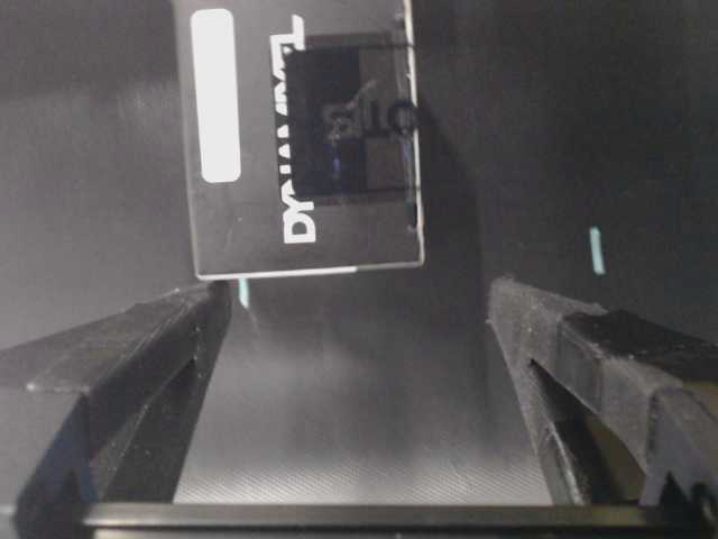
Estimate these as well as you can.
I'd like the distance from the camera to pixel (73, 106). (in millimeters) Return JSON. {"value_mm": 208}
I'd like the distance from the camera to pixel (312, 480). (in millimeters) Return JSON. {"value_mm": 208}
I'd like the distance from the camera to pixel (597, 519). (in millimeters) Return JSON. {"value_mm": 76}
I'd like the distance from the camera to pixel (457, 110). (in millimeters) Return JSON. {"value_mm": 210}
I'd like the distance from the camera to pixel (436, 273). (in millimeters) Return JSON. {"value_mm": 210}
